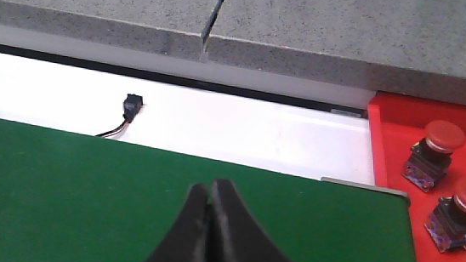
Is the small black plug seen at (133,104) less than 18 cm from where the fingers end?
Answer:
no
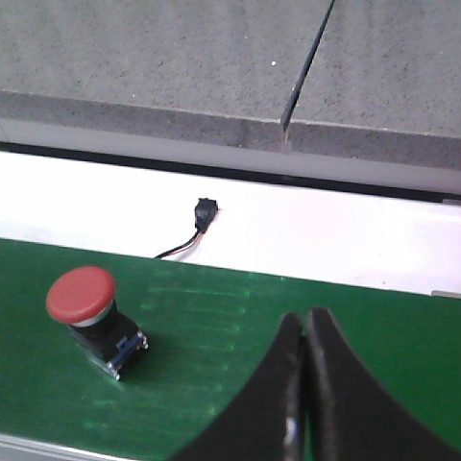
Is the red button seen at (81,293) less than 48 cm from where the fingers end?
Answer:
yes
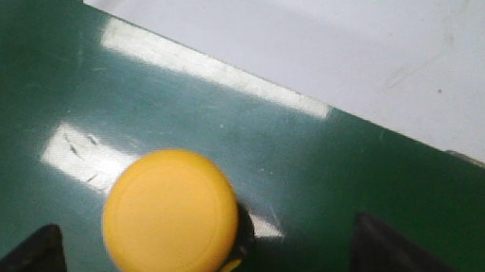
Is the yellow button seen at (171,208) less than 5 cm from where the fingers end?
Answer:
yes
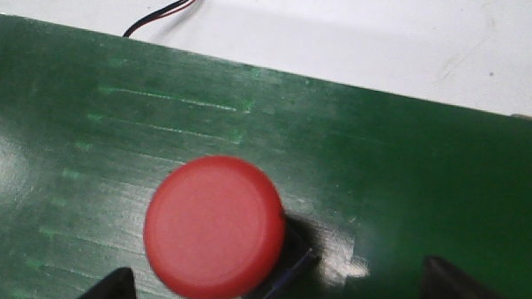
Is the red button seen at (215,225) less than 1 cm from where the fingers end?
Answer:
no
